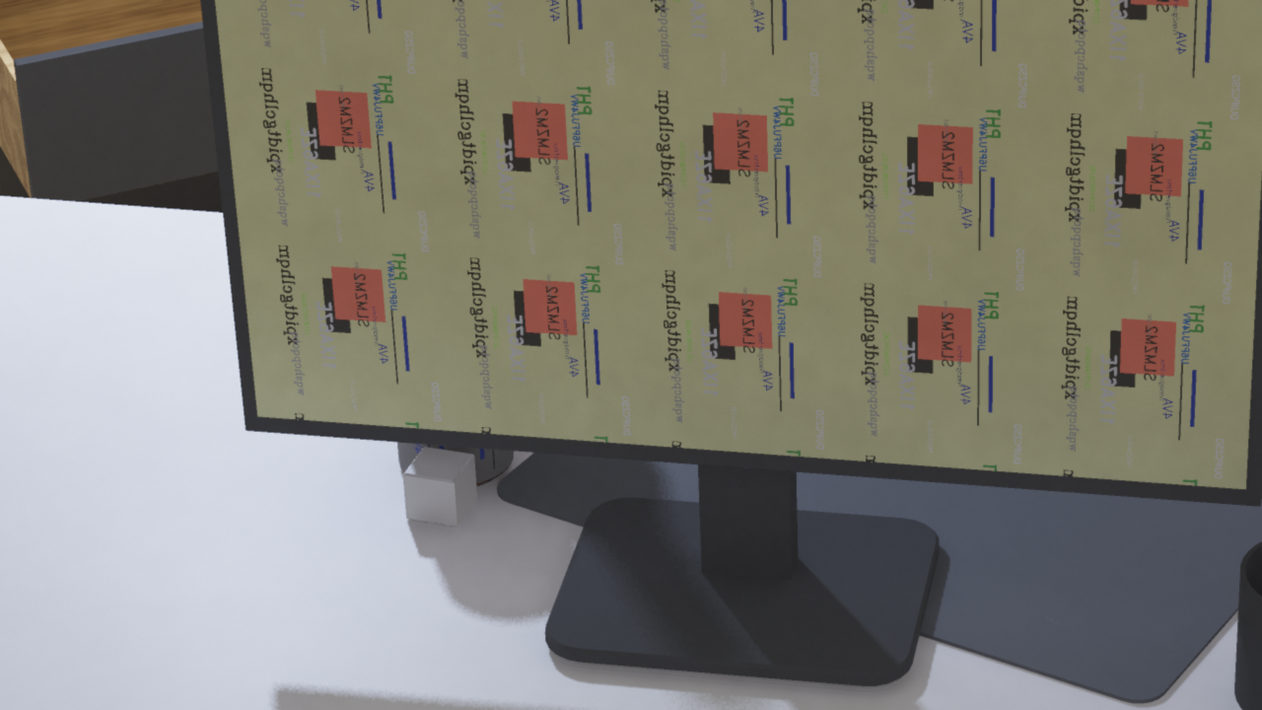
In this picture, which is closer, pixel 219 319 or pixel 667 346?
pixel 667 346

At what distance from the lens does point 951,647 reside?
228.9 centimetres

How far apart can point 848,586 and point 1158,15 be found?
0.43 meters

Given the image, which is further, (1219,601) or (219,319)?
(219,319)

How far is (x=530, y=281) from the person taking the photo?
2.25 m

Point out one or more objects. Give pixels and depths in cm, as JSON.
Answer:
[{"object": "cube", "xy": [440, 486], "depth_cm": 240.9}]

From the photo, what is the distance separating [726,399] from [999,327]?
0.17 m

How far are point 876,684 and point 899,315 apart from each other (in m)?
0.22

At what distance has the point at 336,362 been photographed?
2308 millimetres

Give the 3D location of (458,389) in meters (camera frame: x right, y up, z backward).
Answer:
(-0.102, -0.020, -2.300)

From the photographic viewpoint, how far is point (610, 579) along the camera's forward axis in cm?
234.3

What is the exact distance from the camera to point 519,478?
246.4 centimetres

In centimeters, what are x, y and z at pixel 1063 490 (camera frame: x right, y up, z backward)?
(25.1, -7.9, -225.2)

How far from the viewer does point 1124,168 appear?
2.14 metres

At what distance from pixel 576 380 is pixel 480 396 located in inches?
2.41

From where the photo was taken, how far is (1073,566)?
7.720ft

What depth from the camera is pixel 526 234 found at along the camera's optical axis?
2.24 meters

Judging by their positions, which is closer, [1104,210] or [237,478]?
[1104,210]
